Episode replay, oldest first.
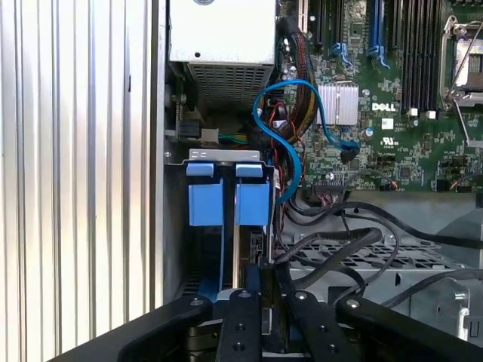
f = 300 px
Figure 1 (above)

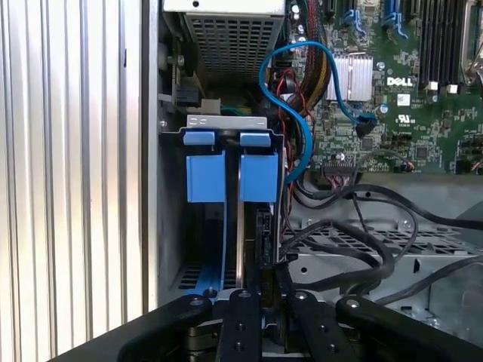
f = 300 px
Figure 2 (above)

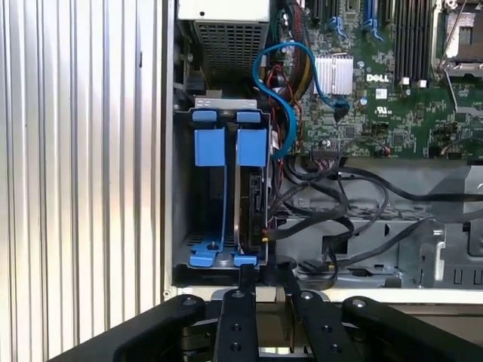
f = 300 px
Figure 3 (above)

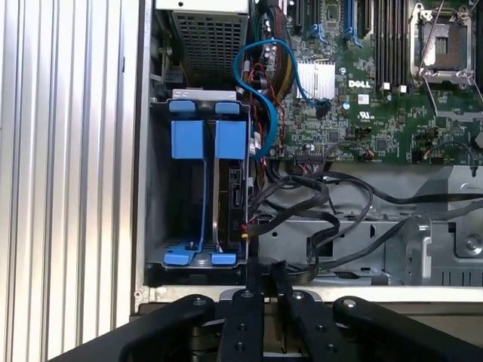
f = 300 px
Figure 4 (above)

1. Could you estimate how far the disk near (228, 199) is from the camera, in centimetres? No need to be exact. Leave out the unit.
21
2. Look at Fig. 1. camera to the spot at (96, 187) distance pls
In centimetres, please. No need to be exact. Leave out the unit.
33
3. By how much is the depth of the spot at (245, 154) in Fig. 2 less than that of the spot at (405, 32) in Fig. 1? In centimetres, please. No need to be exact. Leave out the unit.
15
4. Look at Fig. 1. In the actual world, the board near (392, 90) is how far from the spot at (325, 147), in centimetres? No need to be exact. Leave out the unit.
10
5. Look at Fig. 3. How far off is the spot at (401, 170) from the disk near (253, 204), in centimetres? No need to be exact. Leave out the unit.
24
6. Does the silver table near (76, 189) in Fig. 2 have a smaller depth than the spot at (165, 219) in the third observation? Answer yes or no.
No
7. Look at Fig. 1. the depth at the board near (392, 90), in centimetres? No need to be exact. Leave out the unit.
32
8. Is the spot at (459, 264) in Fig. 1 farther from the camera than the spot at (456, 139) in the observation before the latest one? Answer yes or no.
No
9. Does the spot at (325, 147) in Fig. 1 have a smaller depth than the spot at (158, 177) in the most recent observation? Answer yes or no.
No
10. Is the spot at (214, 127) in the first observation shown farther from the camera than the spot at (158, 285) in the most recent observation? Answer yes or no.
Yes
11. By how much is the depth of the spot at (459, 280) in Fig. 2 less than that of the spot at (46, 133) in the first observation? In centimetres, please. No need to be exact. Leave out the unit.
12
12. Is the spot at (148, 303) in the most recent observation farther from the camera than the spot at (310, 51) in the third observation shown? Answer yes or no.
No
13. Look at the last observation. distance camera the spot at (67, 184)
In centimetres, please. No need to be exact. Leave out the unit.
34
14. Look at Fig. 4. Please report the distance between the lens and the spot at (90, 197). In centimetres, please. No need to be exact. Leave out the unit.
35
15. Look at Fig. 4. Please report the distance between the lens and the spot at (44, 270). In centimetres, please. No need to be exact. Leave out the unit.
34
